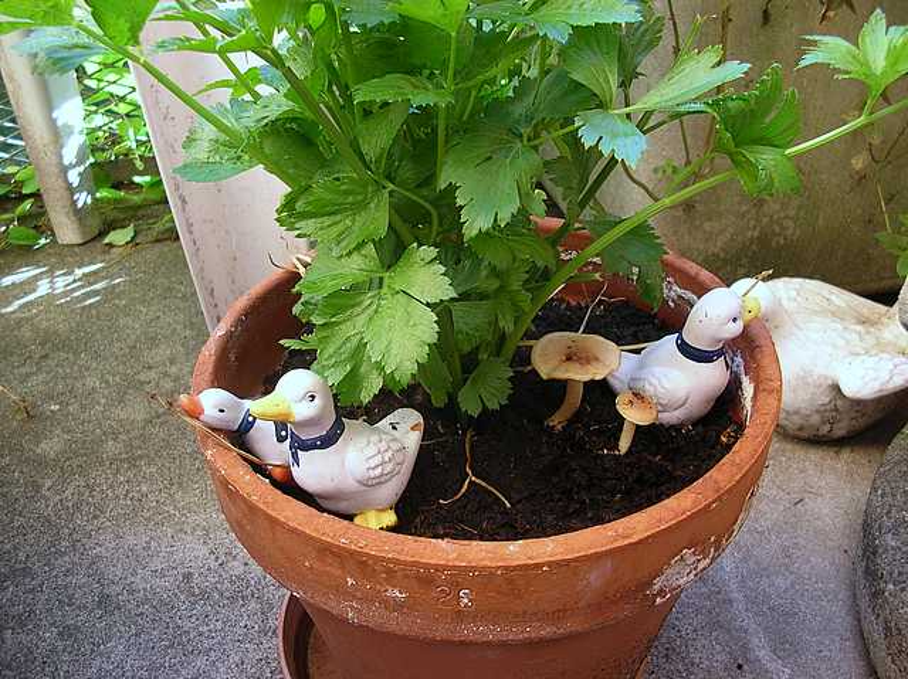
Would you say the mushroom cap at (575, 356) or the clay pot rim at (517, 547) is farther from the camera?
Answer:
The mushroom cap.
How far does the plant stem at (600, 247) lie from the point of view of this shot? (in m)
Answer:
0.682 m.
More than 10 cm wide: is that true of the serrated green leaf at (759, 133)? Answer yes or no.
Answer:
No.
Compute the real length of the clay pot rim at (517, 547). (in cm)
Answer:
25.6 cm.
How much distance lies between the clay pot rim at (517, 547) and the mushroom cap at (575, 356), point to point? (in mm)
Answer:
143 mm.
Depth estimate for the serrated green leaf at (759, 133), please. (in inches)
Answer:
25.4 in.
